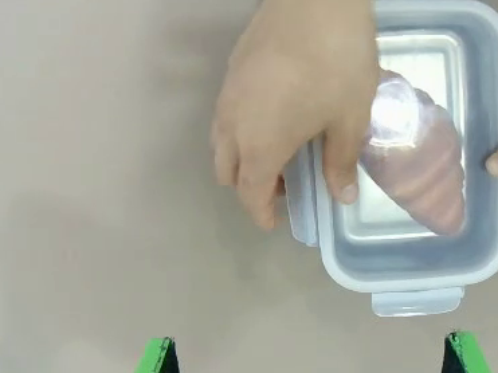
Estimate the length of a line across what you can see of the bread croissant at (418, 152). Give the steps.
True span ≈ 6.8 cm
Opposite edges: (384, 191), (450, 118)
Apparent span = sqrt((450 - 384)^2 + (191 - 118)^2) = 98 px
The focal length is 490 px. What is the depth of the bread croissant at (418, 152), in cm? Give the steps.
Depth = focal length * true span / apparent span = 490 * 6.8 / 98 = 34.0 cm
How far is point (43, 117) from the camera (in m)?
0.365
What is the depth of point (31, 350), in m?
0.430
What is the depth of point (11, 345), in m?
0.430
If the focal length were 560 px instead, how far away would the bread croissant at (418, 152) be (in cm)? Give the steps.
Depth = focal length * true span / apparent span = 560 * 6.8 / 98 = 38.9 cm
